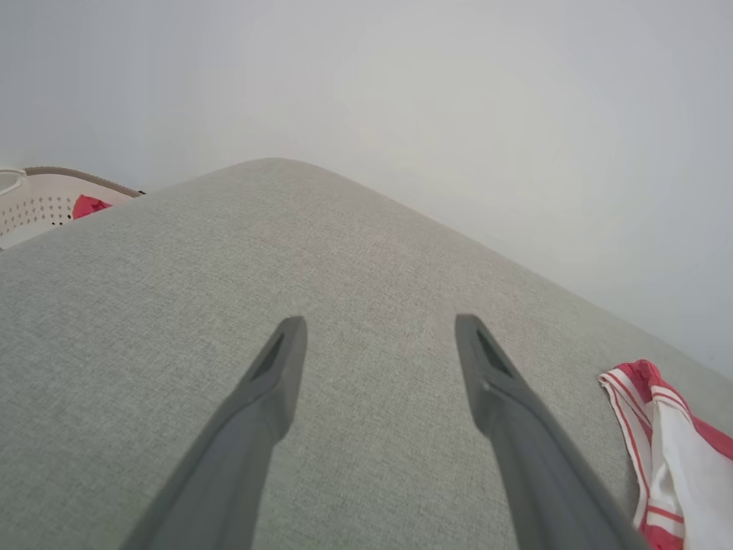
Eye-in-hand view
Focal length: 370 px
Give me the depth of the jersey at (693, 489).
~22.9cm
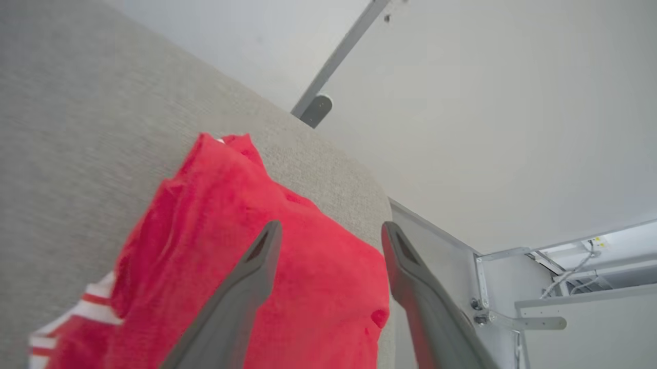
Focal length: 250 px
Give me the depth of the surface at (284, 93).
~45.3cm
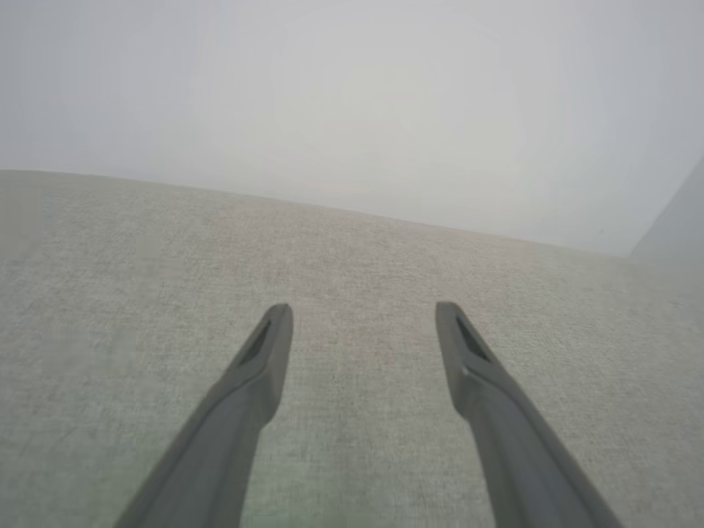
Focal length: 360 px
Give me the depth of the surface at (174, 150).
~51.0cm
